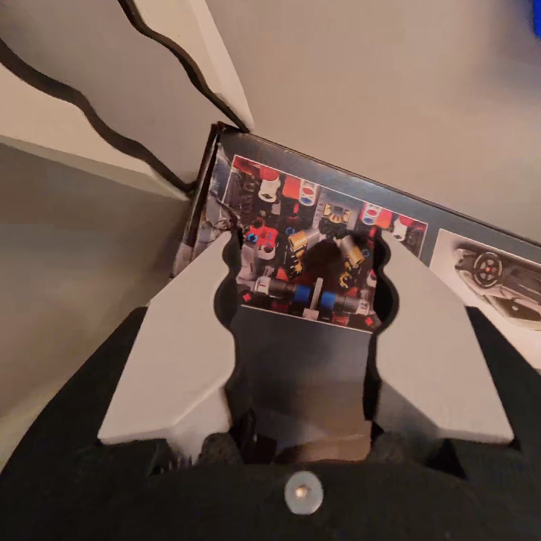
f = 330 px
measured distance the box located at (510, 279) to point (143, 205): 21.1 cm
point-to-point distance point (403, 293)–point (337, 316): 5.9 cm
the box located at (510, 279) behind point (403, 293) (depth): 7.9 cm
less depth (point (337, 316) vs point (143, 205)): Point (337, 316)
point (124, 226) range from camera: 19.3 cm
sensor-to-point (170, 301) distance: 9.6 cm
